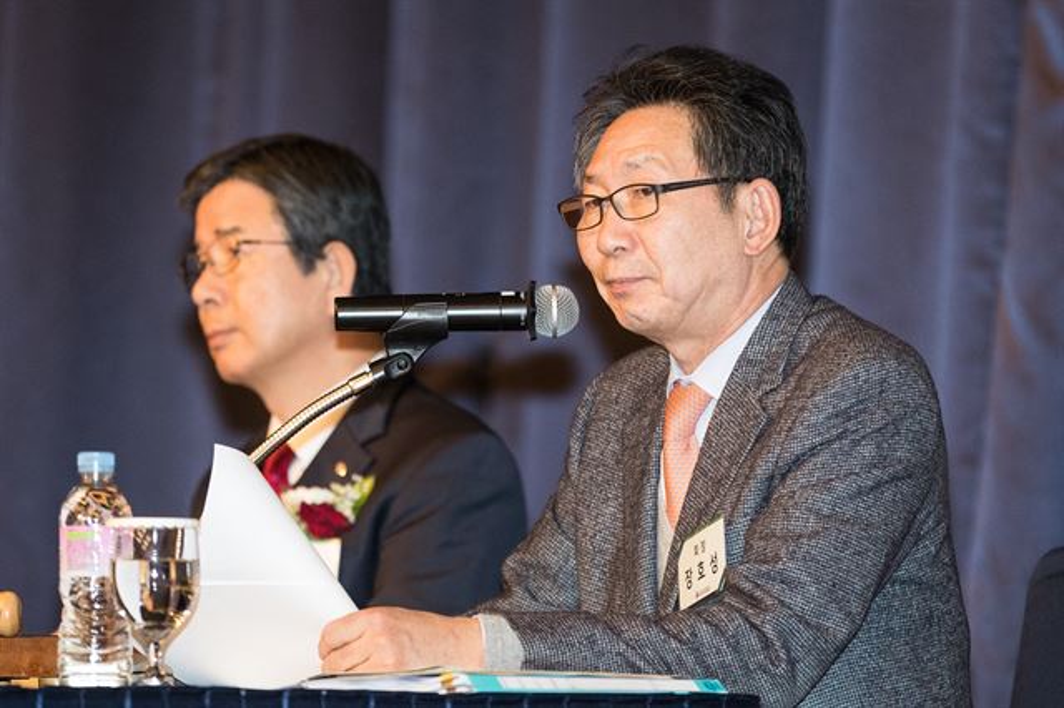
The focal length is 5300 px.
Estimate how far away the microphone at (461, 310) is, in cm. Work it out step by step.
Edges: (333, 310), (579, 310)
Real size parallel to the image plane ≈ 24.3 cm
Size in pixels = 579 - 333 = 246 px
Depth = focal length · real size / size in pixels = 5300 · 24.3 / 246 = 523.5 cm
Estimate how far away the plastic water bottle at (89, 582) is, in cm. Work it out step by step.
Edges: (95, 451), (95, 686)
Real size parallel to the image plane ≈ 23.3 cm
Size in pixels = 686 - 451 = 235 px
Depth = focal length · real size / size in pixels = 5300 · 23.3 / 235 = 525.5 cm
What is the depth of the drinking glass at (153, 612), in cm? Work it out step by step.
Edges: (152, 517), (158, 686)
Real size parallel to the image plane ≈ 15.9 cm
Size in pixels = √((158 - 152)² + (686 - 517)²) = 169 px
Depth = focal length · real size / size in pixels = 5300 · 15.9 / 169 = 498.6 cm
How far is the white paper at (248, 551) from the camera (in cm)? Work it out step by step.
Edges: (245, 454), (192, 686)
Real size parallel to the image plane ≈ 22.8 cm
Size in pixels = √((245 - 192)² + (686 - 454)²) = 238 px
Depth = focal length · real size / size in pixels = 5300 · 22.8 / 238 = 507.7 cm
